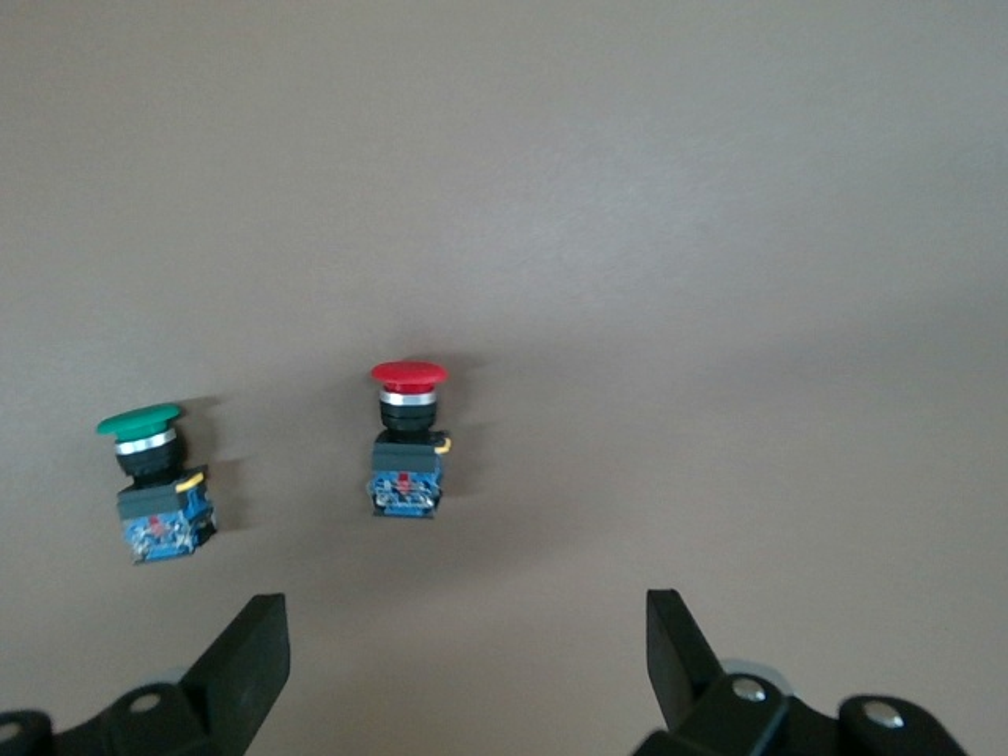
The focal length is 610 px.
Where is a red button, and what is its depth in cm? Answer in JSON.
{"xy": [407, 377], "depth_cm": 30.5}
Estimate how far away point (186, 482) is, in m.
0.32
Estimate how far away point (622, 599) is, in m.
0.35
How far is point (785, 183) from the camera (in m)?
0.32
